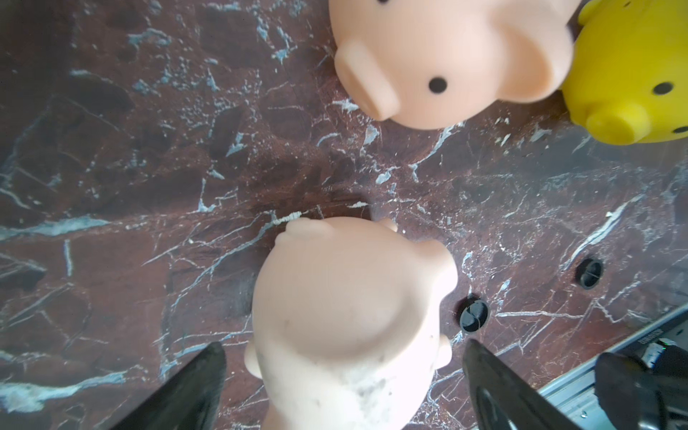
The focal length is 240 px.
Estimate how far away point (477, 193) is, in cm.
21.6
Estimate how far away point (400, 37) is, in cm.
9.0
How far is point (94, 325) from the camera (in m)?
0.156
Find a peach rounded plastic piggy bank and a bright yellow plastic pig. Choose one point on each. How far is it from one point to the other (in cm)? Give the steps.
Peach rounded plastic piggy bank: pixel (347, 350), depth ≈ 9.2 cm
Bright yellow plastic pig: pixel (624, 88), depth ≈ 15.7 cm
Offset across the image ≈ 22.1 cm
Depth offset = 15.7 - 9.2 = 6.5 cm
Distance = √(offset across the image² + depth offset²) = √(22.1² + 6.5²) = 23.0 cm
